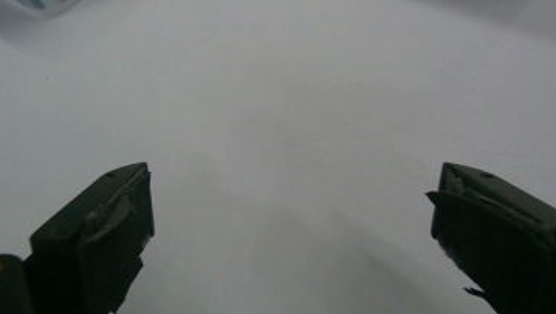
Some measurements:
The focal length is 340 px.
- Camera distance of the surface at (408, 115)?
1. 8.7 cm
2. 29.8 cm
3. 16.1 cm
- 3. 16.1 cm
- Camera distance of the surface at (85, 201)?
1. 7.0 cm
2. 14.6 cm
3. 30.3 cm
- 1. 7.0 cm
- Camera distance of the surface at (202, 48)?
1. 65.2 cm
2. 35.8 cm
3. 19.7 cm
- 3. 19.7 cm
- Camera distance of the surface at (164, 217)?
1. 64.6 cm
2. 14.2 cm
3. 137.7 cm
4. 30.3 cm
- 2. 14.2 cm
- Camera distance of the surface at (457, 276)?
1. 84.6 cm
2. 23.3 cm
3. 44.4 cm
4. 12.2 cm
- 4. 12.2 cm
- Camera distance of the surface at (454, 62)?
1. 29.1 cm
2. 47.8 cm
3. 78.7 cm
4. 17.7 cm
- 4. 17.7 cm
